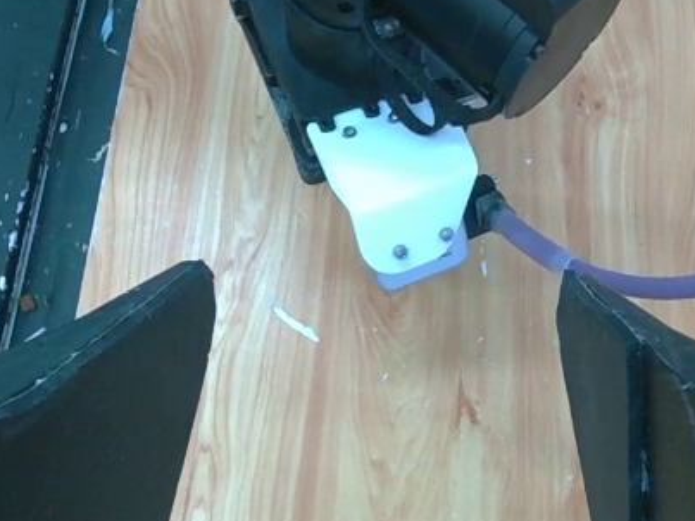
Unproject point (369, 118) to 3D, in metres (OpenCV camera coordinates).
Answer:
(0.009, -0.058, 0.296)

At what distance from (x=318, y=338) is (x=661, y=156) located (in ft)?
0.744

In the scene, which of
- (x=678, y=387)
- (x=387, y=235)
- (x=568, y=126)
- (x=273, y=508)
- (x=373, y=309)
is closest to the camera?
(x=678, y=387)

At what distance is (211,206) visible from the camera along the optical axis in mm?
410

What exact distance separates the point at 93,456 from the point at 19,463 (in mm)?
18

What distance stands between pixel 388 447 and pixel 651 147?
0.230 m

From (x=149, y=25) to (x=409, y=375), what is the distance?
25.3 cm

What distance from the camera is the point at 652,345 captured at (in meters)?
0.097

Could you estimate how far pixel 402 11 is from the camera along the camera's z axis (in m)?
0.228

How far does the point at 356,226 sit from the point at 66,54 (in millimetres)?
254

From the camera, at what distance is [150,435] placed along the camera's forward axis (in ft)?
0.397

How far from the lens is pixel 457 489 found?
376mm

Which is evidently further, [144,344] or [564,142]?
[564,142]

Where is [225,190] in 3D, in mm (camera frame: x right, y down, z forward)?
(-66, -39, 412)

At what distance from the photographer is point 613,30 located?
44.2cm

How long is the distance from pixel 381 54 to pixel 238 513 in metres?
0.233

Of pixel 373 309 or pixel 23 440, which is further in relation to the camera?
pixel 373 309

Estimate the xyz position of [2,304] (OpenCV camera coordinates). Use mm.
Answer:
(-176, 21, 398)

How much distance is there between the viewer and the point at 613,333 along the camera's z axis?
10.5cm

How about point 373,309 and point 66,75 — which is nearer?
point 373,309

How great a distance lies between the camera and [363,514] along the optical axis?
37.3cm

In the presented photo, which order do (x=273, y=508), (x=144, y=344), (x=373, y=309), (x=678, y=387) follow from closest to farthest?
(x=678, y=387), (x=144, y=344), (x=273, y=508), (x=373, y=309)

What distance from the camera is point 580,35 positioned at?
0.212 m
